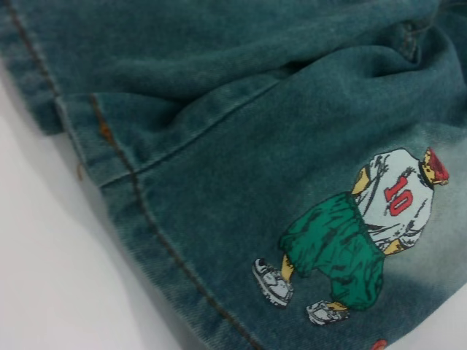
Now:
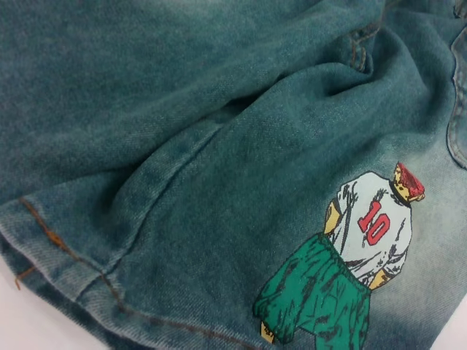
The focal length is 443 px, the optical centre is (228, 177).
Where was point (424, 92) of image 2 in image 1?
[463, 90]
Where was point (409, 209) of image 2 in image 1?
[432, 191]
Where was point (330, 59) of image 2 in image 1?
[383, 43]
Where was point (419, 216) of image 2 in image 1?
[440, 200]
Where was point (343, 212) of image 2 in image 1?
[372, 179]
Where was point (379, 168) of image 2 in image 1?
[412, 148]
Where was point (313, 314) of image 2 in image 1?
[330, 261]
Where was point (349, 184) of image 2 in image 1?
[382, 155]
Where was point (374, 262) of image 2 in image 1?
[392, 231]
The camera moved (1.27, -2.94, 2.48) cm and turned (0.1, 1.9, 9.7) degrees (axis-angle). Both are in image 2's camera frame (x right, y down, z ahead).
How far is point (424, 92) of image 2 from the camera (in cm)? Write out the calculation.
In image 1: (463, 90)
Lens distortion: small
Without the rotation = (463, 90) rotated by (-0.1, -1.9, -9.7) degrees = (427, 56)
Shift in y = 56 - 92 = -36 px
Pixels from centre = 56 - 177 = -121 px
Depth = (focal length * move down - pixels from centre * move ahead) / shift = (443 * (-2.94) - (-121) * 2.48) / (-36) = (-1302.42 - (-300.08)) / (-36) = -1002.34 / (-36) = 27.8 cm
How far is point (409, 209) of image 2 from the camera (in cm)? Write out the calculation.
In image 1: (432, 191)
Lens distortion: small
Without the rotation = (432, 191) rotated by (-0.1, -1.9, -9.7) degrees = (414, 159)
Shift in y = 159 - 209 = -50 px
Pixels from centre = 159 - 177 = -18 px
Depth = (focal length * move down - pixels from centre * move ahead) / shift = (443 * (-2.94) - (-18) * 2.48) / (-50) = (-1302.42 - (-44.64)) / (-50) = -1257.78 / (-50) = 25.2 cm
